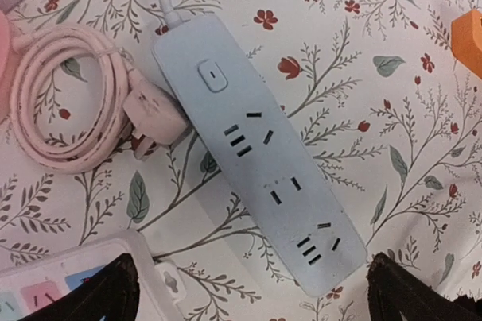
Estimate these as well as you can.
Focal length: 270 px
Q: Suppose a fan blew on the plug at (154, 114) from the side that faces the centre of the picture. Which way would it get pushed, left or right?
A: left
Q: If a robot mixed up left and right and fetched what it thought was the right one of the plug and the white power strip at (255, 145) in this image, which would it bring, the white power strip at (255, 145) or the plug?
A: the plug
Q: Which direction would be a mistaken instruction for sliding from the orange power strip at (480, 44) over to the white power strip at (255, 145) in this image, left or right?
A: right
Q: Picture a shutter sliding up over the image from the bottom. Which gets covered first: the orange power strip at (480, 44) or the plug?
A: the plug
